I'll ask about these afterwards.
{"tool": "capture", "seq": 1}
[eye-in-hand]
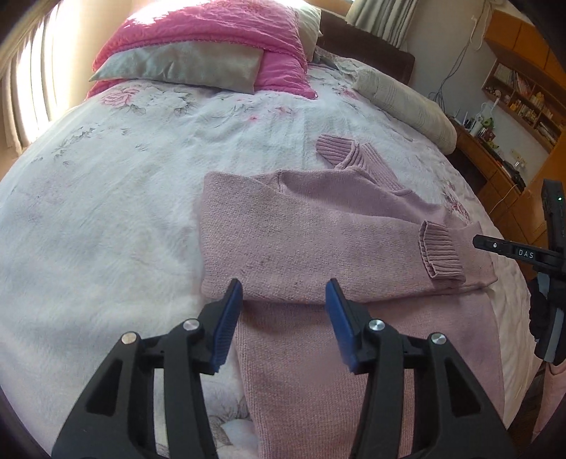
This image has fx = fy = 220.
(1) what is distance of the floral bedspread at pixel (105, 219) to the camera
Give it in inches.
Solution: 6.7 in
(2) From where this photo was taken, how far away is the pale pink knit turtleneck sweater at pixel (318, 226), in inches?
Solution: 9.7 in
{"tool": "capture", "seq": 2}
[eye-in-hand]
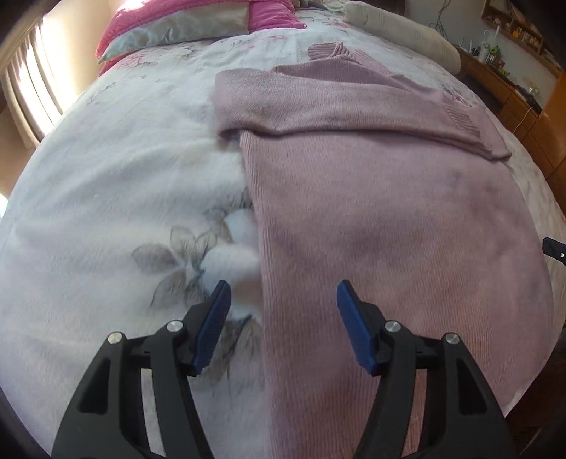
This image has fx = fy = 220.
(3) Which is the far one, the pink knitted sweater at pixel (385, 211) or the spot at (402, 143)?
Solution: The spot at (402, 143)
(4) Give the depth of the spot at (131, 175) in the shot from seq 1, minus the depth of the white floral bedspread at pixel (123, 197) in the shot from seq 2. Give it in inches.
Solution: 3.0 in
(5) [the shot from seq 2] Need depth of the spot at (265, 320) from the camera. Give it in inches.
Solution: 4.5 in
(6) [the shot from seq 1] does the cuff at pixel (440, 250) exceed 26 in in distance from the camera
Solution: Nope
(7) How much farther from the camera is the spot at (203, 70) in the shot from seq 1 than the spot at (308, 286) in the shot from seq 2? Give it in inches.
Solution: 11.0 in
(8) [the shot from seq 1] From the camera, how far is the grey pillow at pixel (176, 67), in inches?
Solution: 14.9 in
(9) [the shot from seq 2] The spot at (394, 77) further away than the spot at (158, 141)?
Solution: Yep
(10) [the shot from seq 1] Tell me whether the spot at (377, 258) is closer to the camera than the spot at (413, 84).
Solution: Yep
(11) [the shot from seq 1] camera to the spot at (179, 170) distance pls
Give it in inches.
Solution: 10.5 in
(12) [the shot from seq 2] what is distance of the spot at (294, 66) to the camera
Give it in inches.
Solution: 11.0 in
